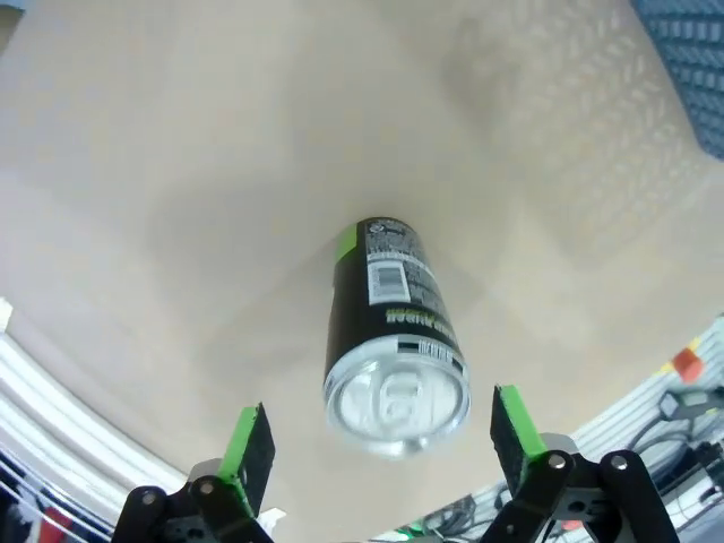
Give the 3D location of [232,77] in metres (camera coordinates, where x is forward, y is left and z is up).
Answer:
(0.202, 0.078, 0.123)

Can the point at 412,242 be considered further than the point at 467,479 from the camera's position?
No

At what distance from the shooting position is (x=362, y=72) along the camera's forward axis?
20.5cm

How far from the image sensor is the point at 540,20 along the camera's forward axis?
187 millimetres

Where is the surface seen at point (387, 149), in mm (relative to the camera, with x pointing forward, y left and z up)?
(228, -10, 83)

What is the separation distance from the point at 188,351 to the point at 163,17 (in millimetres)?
239

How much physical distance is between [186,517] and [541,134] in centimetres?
25.7

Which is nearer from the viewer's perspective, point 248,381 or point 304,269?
point 304,269

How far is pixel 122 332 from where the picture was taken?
0.941 feet

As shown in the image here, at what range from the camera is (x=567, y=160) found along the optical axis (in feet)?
0.760

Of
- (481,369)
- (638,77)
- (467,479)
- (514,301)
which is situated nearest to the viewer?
(638,77)

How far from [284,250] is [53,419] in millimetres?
340

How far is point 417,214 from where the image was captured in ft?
0.818

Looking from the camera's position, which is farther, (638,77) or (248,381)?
(248,381)

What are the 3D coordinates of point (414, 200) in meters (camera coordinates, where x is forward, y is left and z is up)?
(0.245, -0.027, 0.056)

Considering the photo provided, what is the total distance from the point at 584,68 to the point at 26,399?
0.585 m

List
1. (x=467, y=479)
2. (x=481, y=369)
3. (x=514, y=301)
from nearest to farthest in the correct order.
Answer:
(x=514, y=301), (x=481, y=369), (x=467, y=479)

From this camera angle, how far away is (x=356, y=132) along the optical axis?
0.731ft

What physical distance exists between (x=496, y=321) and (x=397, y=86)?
0.585 ft

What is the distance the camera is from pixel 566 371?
1.056ft

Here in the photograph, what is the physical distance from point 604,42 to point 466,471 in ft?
1.288

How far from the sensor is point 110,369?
306mm

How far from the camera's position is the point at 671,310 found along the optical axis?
0.969 feet
